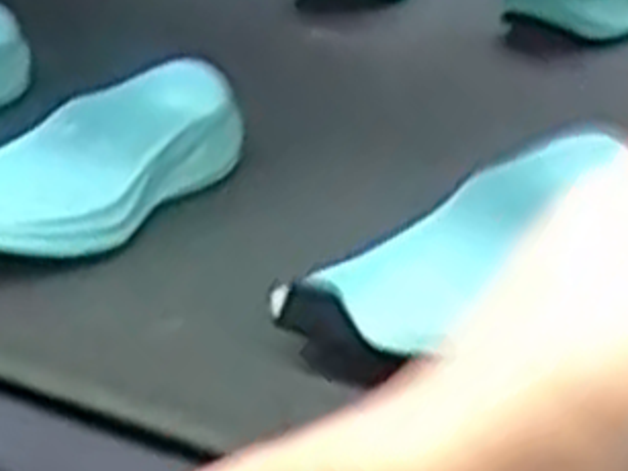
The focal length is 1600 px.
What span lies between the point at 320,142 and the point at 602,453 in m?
0.50

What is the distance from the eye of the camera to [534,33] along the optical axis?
93.9 cm

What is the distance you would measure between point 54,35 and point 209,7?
0.14 metres

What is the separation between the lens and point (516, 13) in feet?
3.08

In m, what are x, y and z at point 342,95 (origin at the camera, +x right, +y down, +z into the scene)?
(0.015, -0.073, 0.827)

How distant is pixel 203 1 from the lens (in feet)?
3.25

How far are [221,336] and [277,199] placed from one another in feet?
0.51

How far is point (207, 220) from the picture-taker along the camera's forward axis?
2.219ft

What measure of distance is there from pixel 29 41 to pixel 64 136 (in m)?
0.17

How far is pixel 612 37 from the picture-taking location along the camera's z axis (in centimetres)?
92.7

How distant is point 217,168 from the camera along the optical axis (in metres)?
0.69

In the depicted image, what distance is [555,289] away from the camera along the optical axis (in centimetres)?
28.8

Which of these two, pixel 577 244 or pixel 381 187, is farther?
pixel 381 187

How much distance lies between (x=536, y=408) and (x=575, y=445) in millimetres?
12

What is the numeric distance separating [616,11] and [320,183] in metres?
0.29

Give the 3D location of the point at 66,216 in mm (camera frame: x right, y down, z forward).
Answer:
(-97, -8, 629)

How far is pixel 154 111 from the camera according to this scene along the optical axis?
67.4 cm

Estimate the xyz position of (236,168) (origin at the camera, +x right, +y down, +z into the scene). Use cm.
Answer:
(-3.4, -2.9, 70.6)

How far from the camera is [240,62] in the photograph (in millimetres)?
859
